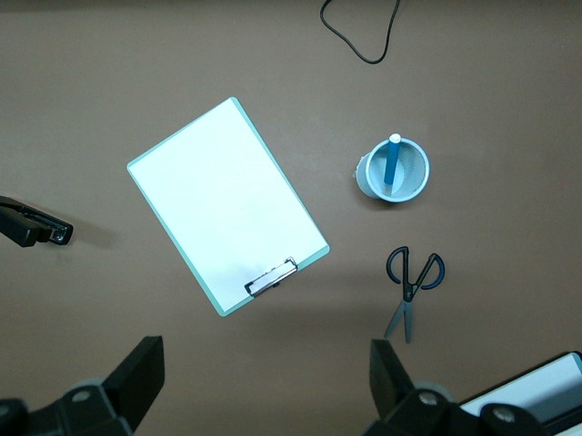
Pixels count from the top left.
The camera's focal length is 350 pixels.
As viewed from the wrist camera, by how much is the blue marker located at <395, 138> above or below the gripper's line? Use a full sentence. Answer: The gripper-frame vertical offset from the gripper line to the blue marker located at <395, 138> comes out to 13.2 centimetres up.
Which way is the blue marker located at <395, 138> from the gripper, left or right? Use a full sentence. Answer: With respect to the fingers, the blue marker located at <395, 138> is located on the right.
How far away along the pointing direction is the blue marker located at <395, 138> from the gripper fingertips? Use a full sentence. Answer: Depth-wise, along the approach, the blue marker located at <395, 138> lies in front of the fingers by 32.4 centimetres.
